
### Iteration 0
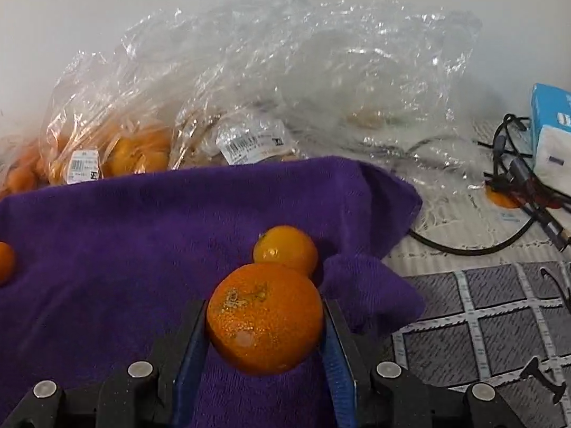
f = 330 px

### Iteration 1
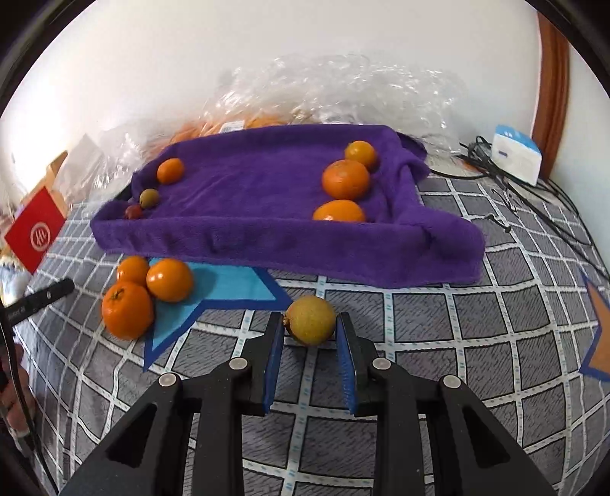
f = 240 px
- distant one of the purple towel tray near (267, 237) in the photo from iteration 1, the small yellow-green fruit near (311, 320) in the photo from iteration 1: the purple towel tray
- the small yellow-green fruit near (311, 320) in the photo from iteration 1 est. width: 2.6 centimeters
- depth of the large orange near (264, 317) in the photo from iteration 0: 9.8 centimeters
